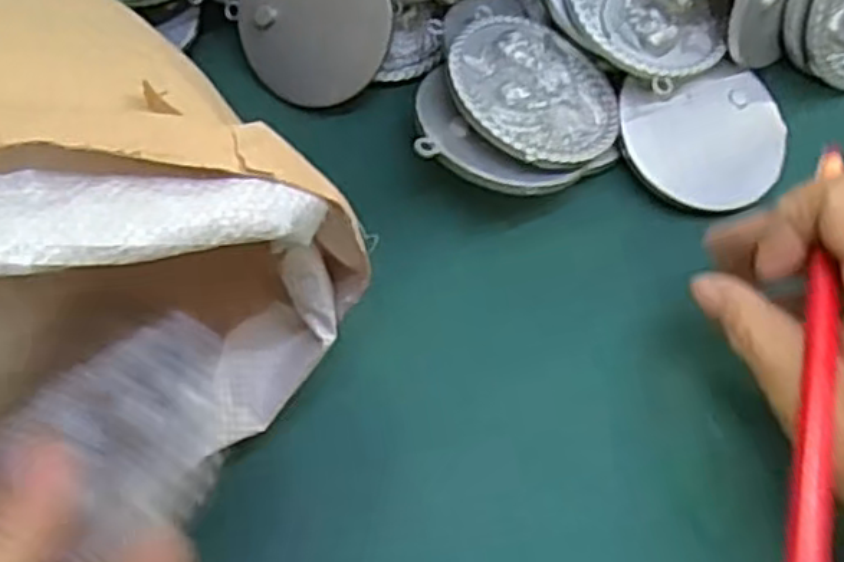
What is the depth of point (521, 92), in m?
0.362
